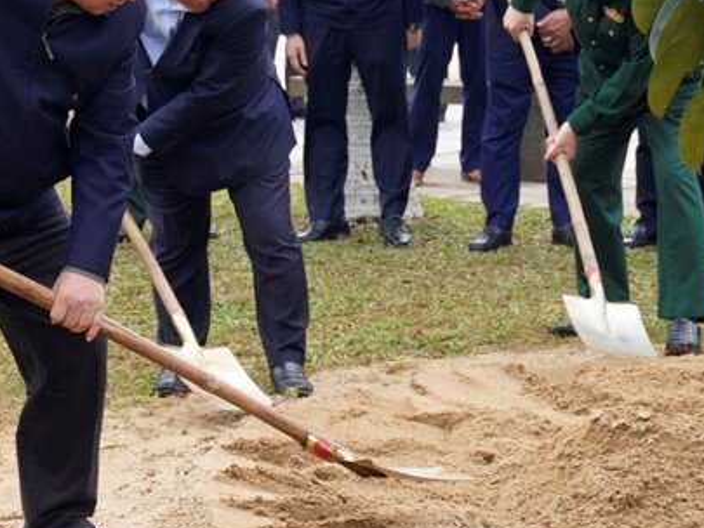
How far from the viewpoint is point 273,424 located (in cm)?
495

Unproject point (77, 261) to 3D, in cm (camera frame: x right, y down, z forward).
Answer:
(-65, -1, 435)

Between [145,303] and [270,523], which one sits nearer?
[270,523]

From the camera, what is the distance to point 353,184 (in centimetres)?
988

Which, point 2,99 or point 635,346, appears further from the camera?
point 635,346

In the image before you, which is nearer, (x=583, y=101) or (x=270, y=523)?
(x=270, y=523)

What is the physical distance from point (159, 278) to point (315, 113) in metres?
3.27

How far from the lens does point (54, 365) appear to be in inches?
184

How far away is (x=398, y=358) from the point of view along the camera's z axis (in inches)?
281

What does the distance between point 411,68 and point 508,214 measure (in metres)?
5.92

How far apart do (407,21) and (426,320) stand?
2.15 metres

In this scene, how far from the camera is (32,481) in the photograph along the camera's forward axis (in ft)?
15.8

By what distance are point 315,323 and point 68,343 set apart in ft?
10.2

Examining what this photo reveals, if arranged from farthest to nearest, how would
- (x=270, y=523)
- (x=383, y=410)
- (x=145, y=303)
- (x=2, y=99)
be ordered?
(x=145, y=303), (x=383, y=410), (x=270, y=523), (x=2, y=99)

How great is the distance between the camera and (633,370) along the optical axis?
22.0ft

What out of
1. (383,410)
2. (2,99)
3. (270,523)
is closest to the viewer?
(2,99)

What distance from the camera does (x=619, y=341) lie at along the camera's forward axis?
6.92 m

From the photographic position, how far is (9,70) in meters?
4.23

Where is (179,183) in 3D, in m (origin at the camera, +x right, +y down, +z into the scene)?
(-0.60, -0.28, 6.45)

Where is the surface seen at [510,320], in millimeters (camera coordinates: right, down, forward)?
(663, 236, 7791)

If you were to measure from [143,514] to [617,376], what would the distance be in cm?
211

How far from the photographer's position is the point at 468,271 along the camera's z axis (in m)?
8.78

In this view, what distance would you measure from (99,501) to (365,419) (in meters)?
1.11
